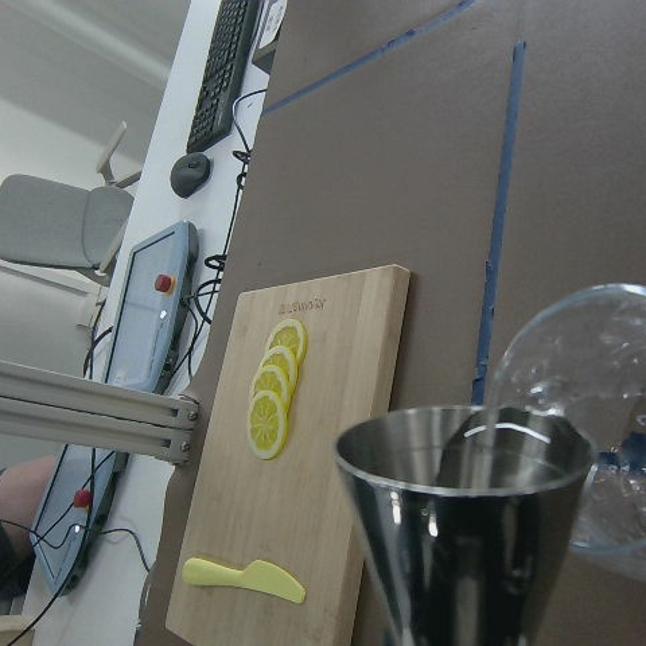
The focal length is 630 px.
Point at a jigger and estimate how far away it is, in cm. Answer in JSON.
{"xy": [466, 501], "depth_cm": 14.8}
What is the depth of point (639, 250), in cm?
36.8
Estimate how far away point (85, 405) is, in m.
0.59
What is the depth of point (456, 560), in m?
0.15
